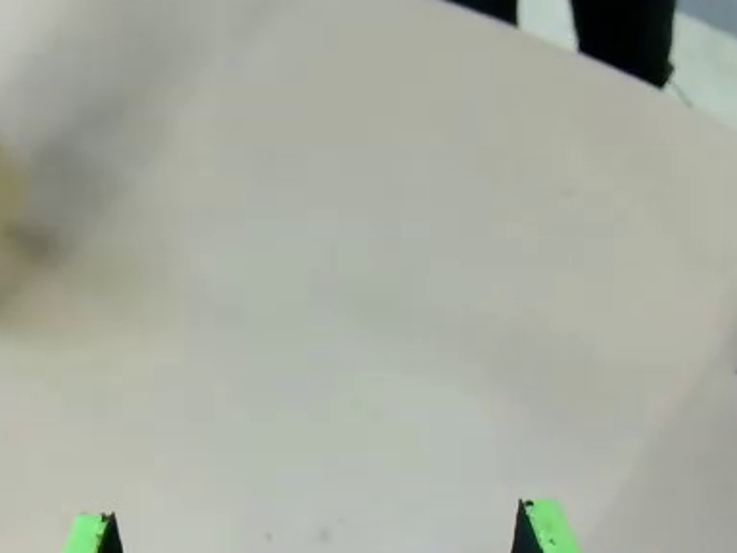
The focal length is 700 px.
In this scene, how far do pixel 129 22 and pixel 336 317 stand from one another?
31.3 centimetres

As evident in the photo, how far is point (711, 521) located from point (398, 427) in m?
0.151

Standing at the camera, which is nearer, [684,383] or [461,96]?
[684,383]

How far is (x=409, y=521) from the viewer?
294 millimetres

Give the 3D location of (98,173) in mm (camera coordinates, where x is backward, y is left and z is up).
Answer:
(-425, 171, 69)

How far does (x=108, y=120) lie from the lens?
1.471ft

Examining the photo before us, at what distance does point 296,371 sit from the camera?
1.107 feet

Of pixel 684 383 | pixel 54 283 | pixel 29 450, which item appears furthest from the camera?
pixel 54 283

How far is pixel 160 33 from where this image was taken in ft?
1.580

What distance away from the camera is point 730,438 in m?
0.286

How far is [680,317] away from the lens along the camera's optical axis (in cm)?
31.6

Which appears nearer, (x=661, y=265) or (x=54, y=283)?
(x=661, y=265)

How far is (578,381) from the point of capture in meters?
0.311

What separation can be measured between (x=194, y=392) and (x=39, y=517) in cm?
10.9

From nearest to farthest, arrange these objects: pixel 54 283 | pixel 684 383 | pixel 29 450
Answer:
pixel 684 383 < pixel 29 450 < pixel 54 283

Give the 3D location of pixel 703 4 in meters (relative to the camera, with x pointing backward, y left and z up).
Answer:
(-1.564, -0.868, 0.702)

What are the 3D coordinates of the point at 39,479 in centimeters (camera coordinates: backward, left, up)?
(-33.3, 17.4, -10.7)

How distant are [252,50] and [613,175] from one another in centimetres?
24.6

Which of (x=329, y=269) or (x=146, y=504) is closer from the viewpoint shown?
(x=146, y=504)

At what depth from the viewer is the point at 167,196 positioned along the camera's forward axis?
405 millimetres

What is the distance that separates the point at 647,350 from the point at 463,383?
0.090 meters

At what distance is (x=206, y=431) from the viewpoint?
1.084 feet

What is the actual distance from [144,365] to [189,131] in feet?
0.516
